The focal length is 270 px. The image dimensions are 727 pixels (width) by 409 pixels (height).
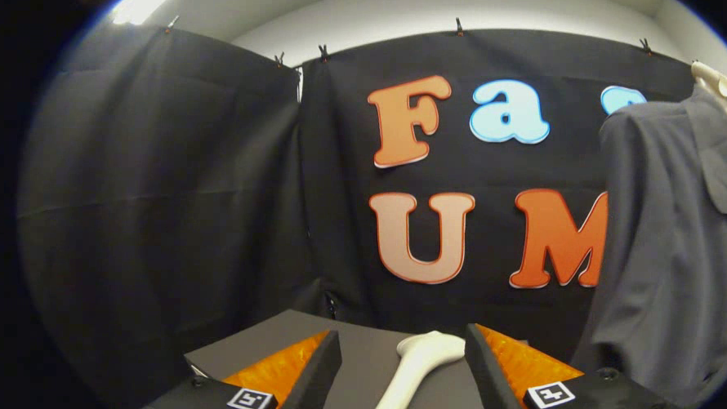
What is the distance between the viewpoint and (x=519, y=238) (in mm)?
662

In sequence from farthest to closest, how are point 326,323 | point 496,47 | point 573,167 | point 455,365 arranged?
1. point 496,47
2. point 573,167
3. point 326,323
4. point 455,365

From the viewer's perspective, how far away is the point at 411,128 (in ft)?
2.723

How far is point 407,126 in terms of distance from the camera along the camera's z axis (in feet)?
2.746

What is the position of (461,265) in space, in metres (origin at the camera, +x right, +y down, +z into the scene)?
(0.291, 0.210, 0.745)

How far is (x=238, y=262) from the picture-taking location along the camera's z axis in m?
0.728

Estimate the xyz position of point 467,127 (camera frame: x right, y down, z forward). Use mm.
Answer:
(310, -277, 747)

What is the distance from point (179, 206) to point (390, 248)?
0.664m

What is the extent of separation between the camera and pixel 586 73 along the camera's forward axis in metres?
0.544

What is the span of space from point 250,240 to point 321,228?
28.8 cm

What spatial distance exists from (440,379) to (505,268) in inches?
19.67

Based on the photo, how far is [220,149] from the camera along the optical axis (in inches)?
28.69

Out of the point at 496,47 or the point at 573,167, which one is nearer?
the point at 573,167

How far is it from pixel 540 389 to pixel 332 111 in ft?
3.524

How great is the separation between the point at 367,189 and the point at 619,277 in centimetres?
80.7

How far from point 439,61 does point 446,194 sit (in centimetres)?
55.4

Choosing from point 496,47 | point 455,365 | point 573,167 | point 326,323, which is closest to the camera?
point 455,365

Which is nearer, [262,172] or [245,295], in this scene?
[245,295]

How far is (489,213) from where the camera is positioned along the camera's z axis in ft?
2.326

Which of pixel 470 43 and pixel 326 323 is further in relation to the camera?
pixel 470 43

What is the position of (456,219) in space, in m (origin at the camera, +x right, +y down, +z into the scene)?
(0.273, 0.048, 0.756)

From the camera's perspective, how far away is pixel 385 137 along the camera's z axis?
0.870m

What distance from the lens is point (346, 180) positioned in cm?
95.9
